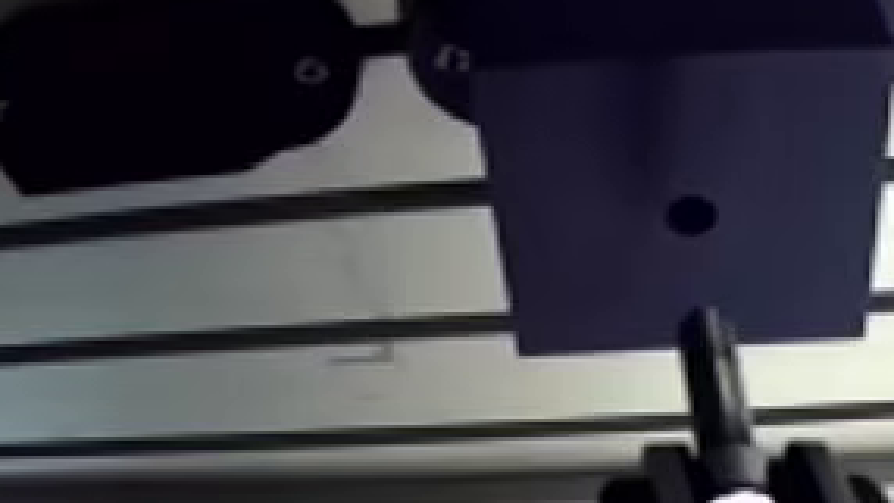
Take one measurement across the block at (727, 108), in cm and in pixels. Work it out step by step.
Actual size ≈ 7.5 cm
Edges: (469, 123), (891, 100)
Size in the image = sqrt((891 - 469)^2 + (123 - 100)^2) = 423 px
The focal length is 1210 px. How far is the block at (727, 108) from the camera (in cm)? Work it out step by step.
Distance from the camera = focal length * actual size / size in the image = 1210 * 7.5 / 423 = 21.5 cm
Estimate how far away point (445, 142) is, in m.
0.302
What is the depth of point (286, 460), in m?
0.406
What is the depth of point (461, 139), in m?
0.300
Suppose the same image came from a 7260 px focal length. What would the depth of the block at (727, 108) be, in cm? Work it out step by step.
Distance from the camera = focal length * actual size / size in the image = 7260 * 7.5 / 423 = 128.7 cm
